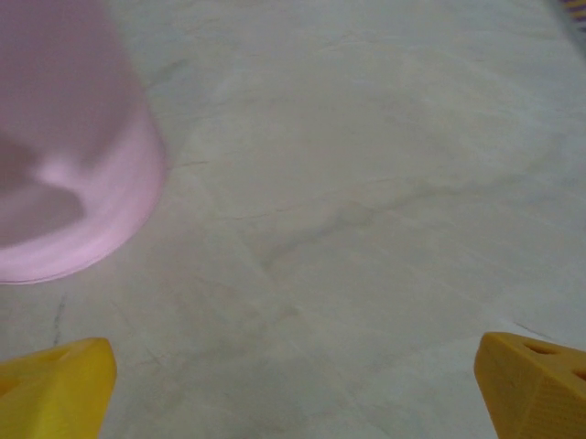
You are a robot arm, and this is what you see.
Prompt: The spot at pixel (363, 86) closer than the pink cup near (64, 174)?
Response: nope

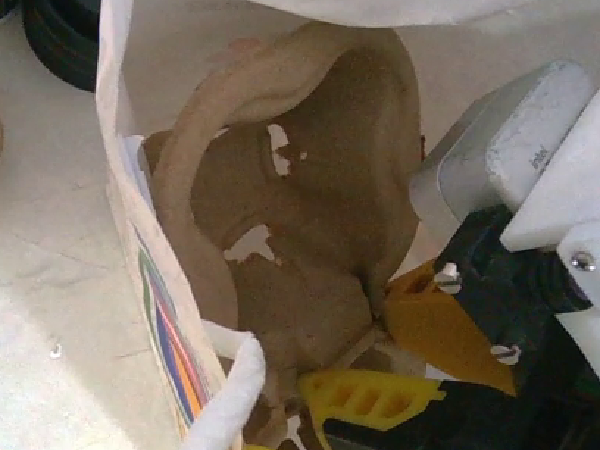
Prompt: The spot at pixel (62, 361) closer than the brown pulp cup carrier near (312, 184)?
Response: nope

